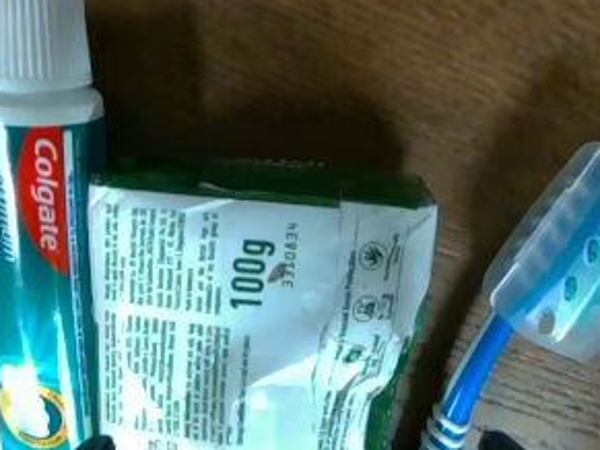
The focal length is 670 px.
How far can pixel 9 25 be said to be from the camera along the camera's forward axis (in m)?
0.100

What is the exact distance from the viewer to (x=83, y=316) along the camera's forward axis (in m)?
0.116

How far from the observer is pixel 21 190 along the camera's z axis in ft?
0.351

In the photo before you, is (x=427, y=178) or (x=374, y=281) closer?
(x=374, y=281)

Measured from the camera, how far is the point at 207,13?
12.1 cm

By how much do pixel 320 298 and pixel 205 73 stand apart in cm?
4.9

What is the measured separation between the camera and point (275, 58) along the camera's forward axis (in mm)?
123

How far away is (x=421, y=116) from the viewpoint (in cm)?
12.6

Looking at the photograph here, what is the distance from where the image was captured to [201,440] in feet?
0.353

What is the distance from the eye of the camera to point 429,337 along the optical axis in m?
0.138

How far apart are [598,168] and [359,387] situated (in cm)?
5.6

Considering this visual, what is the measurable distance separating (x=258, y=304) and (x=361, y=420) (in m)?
0.030

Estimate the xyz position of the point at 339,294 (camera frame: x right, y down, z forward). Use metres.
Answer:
(0.006, 0.011, 0.104)

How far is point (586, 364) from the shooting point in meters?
0.140

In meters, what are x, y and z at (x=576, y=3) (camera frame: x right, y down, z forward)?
(0.049, -0.040, 0.119)

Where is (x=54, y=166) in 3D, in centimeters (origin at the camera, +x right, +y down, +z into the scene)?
(-3.9, -0.9, 10.7)

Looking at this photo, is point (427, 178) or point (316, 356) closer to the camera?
point (316, 356)

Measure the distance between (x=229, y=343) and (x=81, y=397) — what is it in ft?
0.114

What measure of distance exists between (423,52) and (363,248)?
1.66 inches
